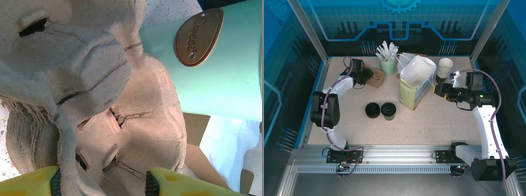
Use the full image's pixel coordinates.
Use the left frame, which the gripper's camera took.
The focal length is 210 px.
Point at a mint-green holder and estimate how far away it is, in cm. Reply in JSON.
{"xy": [219, 74], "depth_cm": 16.0}
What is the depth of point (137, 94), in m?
0.148
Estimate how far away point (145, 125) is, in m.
0.163
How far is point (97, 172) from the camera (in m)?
0.153
